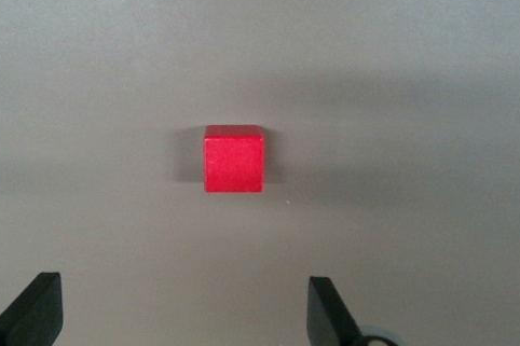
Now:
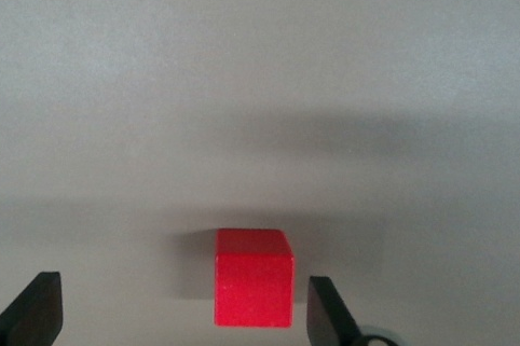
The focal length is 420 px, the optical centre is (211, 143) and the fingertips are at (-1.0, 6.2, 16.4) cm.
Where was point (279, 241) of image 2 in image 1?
[253, 130]
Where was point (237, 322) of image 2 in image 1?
[221, 189]
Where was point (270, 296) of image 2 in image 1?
[245, 168]
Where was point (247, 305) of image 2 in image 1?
[228, 175]
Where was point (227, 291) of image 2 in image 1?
[212, 165]
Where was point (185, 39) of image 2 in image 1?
out of view
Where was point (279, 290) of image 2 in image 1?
[253, 162]
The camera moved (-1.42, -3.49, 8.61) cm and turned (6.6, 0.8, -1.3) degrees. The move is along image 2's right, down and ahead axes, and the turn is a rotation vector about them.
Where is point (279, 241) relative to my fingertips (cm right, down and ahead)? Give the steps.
Match in image 1: (253, 130)
Lens distortion: small
Corrected for the turn = (253, 130) rotated by (-6.6, -0.8, 1.3) degrees = (247, 179)
Shift in y = 179 - 241 = -62 px
Pixels from centre = 179 - 143 = 36 px
Depth = (focal length * move down - pixels from centre * move ahead) / shift = (420 * (-3.49) - 36 * 8.61) / (-62) = (-1465.8 - 309.96) / (-62) = -1775.76 / (-62) = 28.6 cm
Right of the camera = (x - centre x) * depth / focal length = (279 - 211) * 28.6 / 420 = 4.6 cm
Down from the camera = (y - centre y) * depth / focal length = (241 - 143) * 28.6 / 420 = 6.7 cm
From the fingertips = (right, down, depth) - fingertips = (4.6, 6.7, 28.6) - (-1.0, 6.2, 16.4) = (5.6, 0.5, 12.2) cm
Between the fingers? no
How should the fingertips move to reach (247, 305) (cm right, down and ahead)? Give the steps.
Match in image 1: (228, 175)
Lens distortion: small
Corrected for the turn = (228, 175) rotated by (-6.6, -0.8, 1.3) degrees = (221, 225)
Shift in y = 225 - 305 = -80 px
Pixels from centre = 225 - 143 = 82 px
Depth = (focal length * move down - pixels from centre * move ahead) / shift = (420 * (-3.49) - 82 * 8.61) / (-80) = (-1465.8 - 706.02) / (-80) = -2171.82 / (-80) = 27.1 cm
Right of the camera = (x - centre x) * depth / focal length = (247 - 211) * 27.1 / 420 = 2.3 cm
Down from the camera = (y - centre y) * depth / focal length = (305 - 143) * 27.1 / 420 = 10.5 cm
From the fingertips = (right, down, depth) - fingertips = (2.3, 10.5, 27.1) - (-1.0, 6.2, 16.4) = (3.3, 4.3, 10.7) cm
Between the fingers? no
